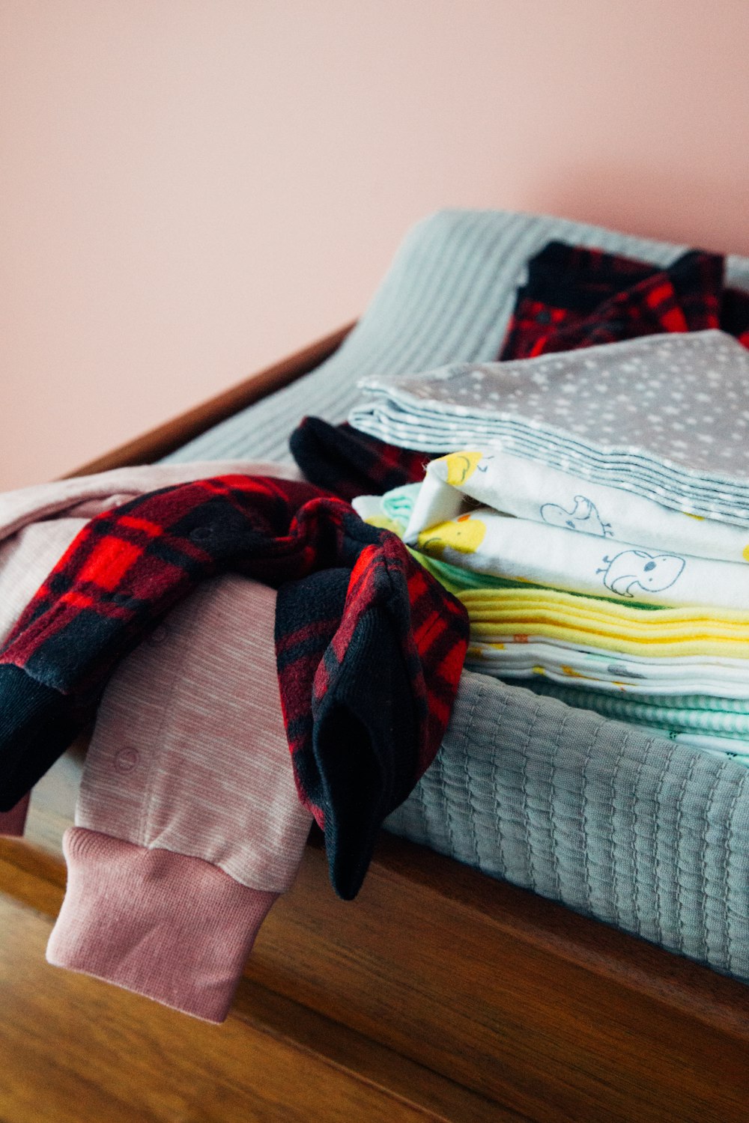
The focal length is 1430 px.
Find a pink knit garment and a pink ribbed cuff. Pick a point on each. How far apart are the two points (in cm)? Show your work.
Pink knit garment: pixel (186, 808), depth ≈ 56.3 cm
Pink ribbed cuff: pixel (155, 923), depth ≈ 55.5 cm
Gap across the image ≈ 4.5 cm
Depth gap = 56.3 − 55.5 = 0.8 cm
Total distance = √(gap across the image² + depth gap²) = √(4.5² + 0.8²) = 4.6 cm
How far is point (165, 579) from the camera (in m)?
0.559
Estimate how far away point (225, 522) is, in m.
0.593
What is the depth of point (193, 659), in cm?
56.8
